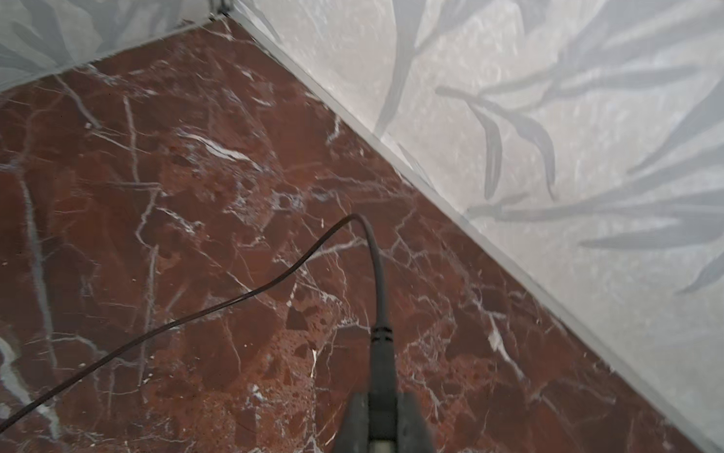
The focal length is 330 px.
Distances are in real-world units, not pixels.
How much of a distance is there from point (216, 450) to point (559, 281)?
490mm

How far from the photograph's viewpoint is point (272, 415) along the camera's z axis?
350 millimetres

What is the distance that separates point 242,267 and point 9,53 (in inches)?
17.78

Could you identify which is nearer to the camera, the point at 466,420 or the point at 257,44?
the point at 466,420

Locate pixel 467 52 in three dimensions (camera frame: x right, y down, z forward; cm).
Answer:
(13.2, -20.3, 39.8)

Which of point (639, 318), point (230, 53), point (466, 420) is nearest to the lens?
point (466, 420)

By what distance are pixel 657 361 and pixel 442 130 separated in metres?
0.44

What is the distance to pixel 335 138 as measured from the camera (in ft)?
1.76

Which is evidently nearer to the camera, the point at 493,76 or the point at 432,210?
the point at 493,76

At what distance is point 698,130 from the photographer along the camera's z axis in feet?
0.97

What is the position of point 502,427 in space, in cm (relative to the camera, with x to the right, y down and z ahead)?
(17.1, 22.8, 39.6)

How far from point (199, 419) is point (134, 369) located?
80 mm

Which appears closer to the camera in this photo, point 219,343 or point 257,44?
point 219,343

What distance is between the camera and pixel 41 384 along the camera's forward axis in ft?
1.05

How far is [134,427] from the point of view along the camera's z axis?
0.32m

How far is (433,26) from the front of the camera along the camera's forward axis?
0.41m

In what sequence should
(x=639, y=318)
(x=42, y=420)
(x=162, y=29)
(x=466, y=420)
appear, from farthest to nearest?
(x=162, y=29) → (x=639, y=318) → (x=466, y=420) → (x=42, y=420)

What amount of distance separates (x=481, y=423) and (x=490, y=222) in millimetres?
269

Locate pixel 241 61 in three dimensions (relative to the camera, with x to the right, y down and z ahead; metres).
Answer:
(-0.203, -0.263, 0.563)

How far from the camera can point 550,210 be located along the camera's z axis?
442 mm

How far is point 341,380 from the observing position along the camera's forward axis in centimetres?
38.0

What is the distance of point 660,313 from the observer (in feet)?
1.37

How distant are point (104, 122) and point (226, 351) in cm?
33.5
